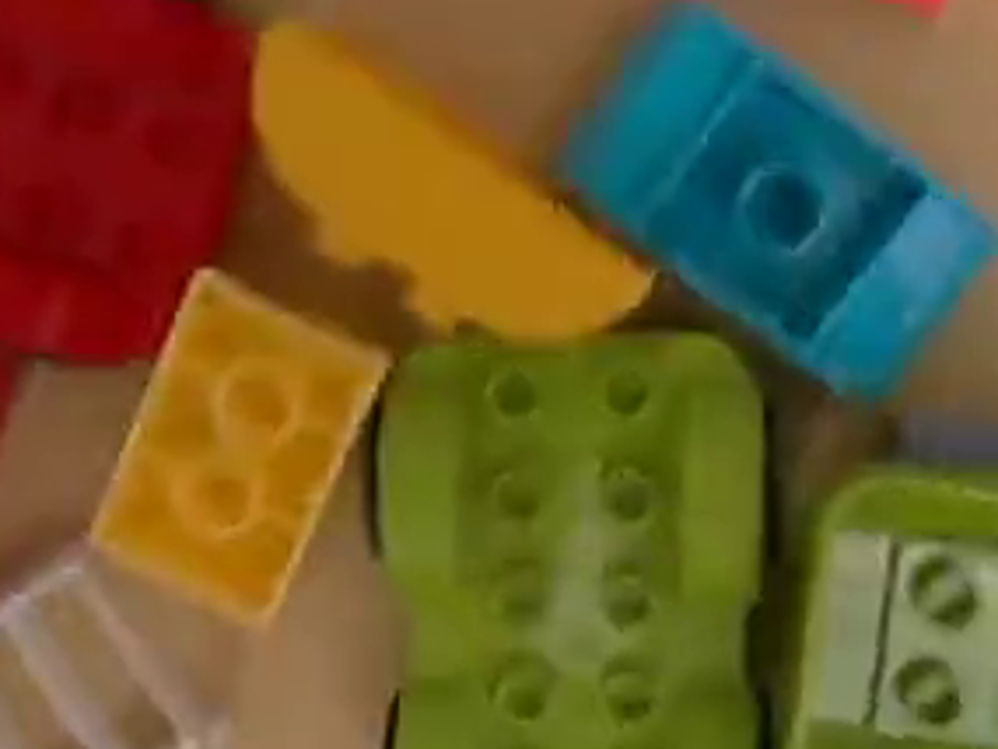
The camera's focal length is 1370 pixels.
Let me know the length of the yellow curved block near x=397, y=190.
2.3 inches.
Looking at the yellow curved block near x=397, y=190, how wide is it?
0.8 inches.
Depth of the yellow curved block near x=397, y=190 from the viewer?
7.6 inches.
